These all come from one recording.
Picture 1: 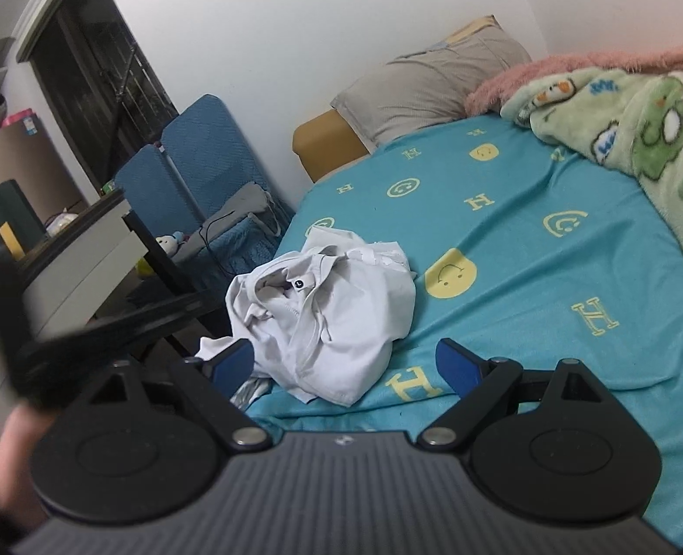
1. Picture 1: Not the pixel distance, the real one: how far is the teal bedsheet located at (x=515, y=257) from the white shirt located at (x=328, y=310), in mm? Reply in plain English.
The direct distance between the teal bedsheet located at (x=515, y=257) and the white shirt located at (x=328, y=310) works out to 234 mm.
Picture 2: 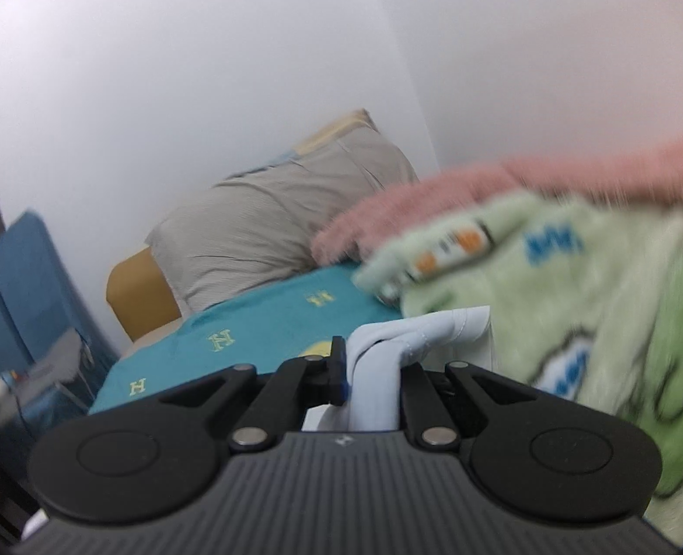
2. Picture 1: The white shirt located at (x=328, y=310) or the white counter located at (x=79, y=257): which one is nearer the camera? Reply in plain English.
In the comparison between the white shirt located at (x=328, y=310) and the white counter located at (x=79, y=257), the closer to the camera is the white shirt.
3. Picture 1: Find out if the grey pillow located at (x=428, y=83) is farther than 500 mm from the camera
yes
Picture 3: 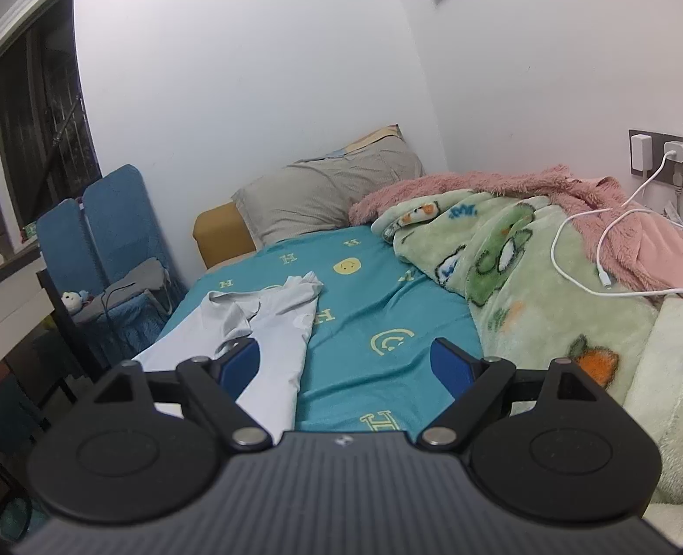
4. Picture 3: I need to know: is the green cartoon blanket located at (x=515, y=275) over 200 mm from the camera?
yes
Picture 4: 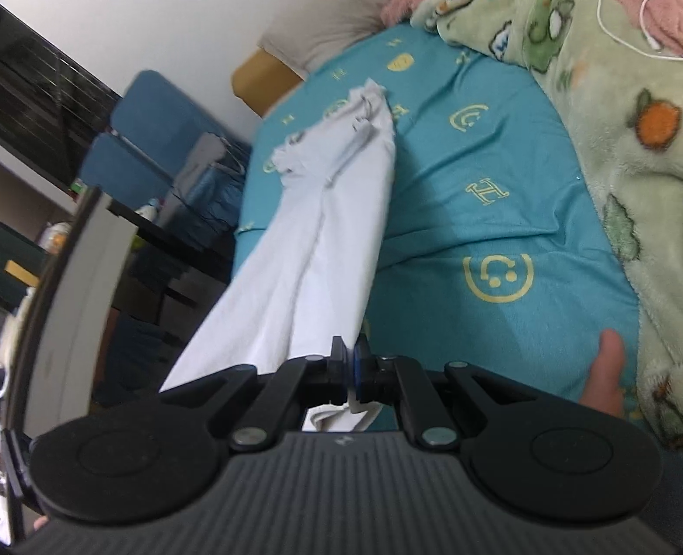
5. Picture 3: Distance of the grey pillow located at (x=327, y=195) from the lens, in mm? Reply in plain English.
The camera depth at the grey pillow located at (x=327, y=195) is 1088 mm.
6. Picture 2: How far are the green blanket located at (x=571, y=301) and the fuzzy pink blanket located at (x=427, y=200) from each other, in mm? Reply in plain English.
From the green blanket located at (x=571, y=301) to the fuzzy pink blanket located at (x=427, y=200) it is 254 mm.
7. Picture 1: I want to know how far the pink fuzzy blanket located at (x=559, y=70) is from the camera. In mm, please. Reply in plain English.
Seen from the camera, the pink fuzzy blanket located at (x=559, y=70) lies at a depth of 478 mm.
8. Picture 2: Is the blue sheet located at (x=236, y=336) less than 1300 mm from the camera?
yes
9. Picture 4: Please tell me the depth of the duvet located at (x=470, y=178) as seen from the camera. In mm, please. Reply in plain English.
The duvet located at (x=470, y=178) lies at roughly 399 mm from the camera.
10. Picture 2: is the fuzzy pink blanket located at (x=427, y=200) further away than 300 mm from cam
yes
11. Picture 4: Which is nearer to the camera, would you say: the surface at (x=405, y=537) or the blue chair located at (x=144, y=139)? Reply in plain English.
Of the surface at (x=405, y=537) and the blue chair located at (x=144, y=139), the one in front from the camera's view is the surface at (x=405, y=537).
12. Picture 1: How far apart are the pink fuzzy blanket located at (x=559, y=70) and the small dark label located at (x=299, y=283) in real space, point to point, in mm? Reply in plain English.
Measured in 3D, the distance from the pink fuzzy blanket located at (x=559, y=70) to the small dark label located at (x=299, y=283) is 706 mm.
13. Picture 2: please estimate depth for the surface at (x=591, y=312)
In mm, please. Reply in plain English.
The estimated depth of the surface at (x=591, y=312) from the camera is 213 mm.
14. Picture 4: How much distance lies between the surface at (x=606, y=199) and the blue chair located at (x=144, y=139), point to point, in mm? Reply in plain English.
Between the surface at (x=606, y=199) and the blue chair located at (x=144, y=139), the distance is 1663 mm.
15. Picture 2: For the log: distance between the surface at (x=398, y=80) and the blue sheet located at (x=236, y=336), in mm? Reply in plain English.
Between the surface at (x=398, y=80) and the blue sheet located at (x=236, y=336), the distance is 866 mm.
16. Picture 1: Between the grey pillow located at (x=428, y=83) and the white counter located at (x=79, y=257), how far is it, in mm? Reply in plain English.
The grey pillow located at (x=428, y=83) lies at a distance from the white counter located at (x=79, y=257) of about 1073 mm.
